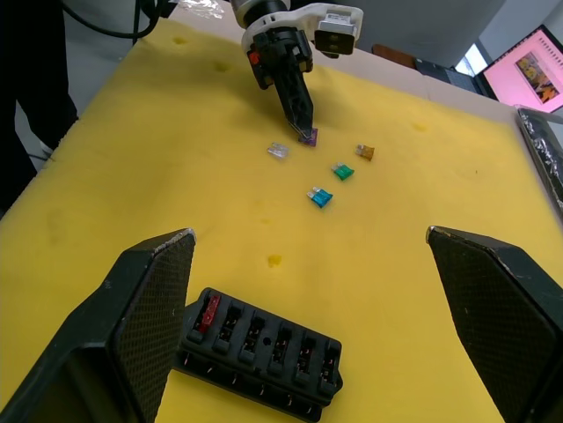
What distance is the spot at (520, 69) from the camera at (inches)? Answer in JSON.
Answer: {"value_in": 42.0}
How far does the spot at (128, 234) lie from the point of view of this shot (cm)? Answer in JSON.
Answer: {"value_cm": 23.4}
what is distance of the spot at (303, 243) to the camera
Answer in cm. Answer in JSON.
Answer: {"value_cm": 26.9}
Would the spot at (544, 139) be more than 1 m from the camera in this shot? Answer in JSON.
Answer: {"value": false}
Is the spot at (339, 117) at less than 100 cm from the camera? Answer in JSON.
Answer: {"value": true}
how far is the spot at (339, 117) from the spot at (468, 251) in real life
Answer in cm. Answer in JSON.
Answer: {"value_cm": 32.5}
